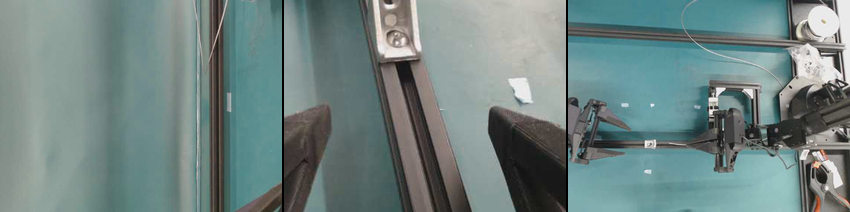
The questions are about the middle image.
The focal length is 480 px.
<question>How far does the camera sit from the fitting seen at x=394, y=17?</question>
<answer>194 mm</answer>
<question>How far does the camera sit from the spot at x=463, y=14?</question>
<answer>283 mm</answer>
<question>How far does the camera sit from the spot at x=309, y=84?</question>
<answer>231 mm</answer>
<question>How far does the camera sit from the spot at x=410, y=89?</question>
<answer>186 mm</answer>
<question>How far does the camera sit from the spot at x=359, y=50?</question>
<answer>251 mm</answer>
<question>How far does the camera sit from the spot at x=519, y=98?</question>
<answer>243 mm</answer>
